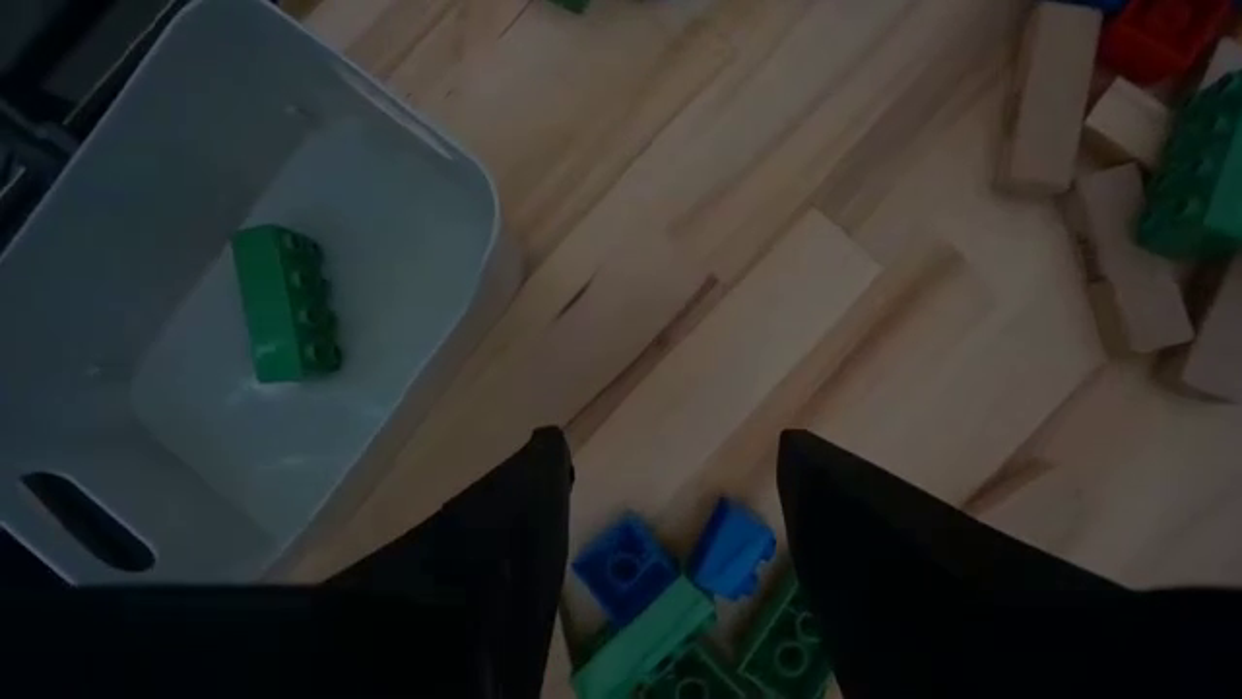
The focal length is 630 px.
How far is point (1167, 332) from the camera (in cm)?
24.8
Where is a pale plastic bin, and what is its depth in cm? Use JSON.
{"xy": [253, 134], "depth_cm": 26.4}
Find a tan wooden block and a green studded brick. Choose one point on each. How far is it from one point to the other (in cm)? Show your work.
Tan wooden block: at (1058, 109), depth: about 25.5 cm
Green studded brick: at (1192, 216), depth: about 22.4 cm
Offset across the image: about 5.7 cm
Depth offset = 25.5 - 22.4 = 3.1 cm
Distance = sqrt(offset across the image^2 + depth offset^2) = sqrt(5.7^2 + 3.1^2) = 6.5 cm
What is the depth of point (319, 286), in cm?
27.7
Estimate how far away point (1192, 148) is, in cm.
23.3
